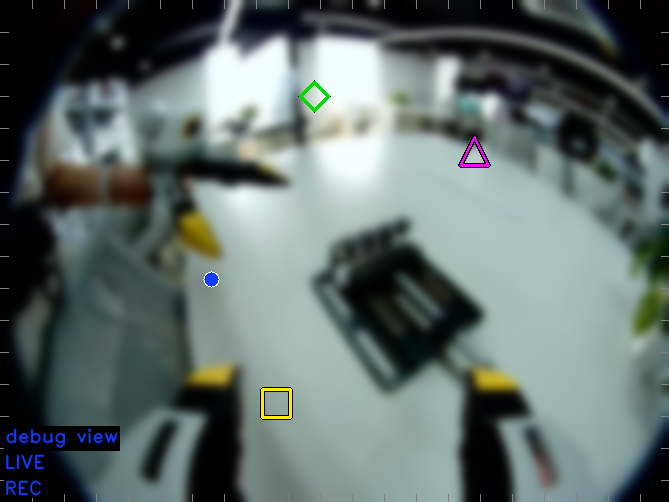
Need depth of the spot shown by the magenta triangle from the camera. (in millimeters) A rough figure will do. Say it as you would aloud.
seven hundred ninety-seven millimetres
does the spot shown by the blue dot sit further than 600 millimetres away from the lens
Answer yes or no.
no
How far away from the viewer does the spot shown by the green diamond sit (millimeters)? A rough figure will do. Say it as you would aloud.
three thousand six hundred ninety-nine millimetres
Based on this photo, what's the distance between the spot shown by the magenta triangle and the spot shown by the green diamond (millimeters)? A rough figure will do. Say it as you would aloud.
four thousand four hundred twenty-three millimetres
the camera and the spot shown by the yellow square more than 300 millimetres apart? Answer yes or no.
no
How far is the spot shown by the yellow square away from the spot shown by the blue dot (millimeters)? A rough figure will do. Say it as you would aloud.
one hundred ninety-four millimetres
